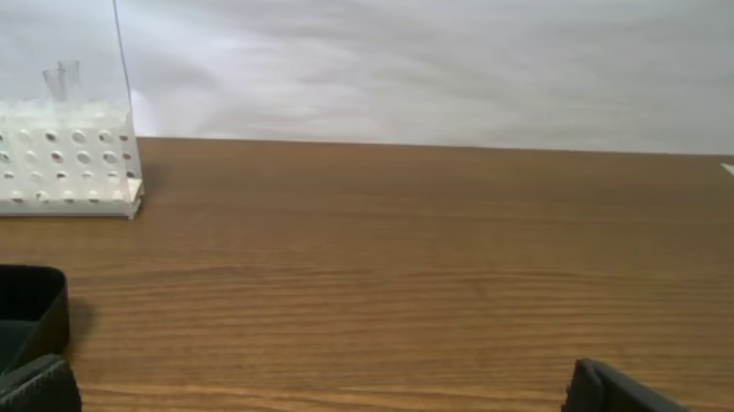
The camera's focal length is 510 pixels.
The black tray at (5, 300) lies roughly 12.4 inches from the fingertips.
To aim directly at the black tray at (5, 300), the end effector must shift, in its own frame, down.
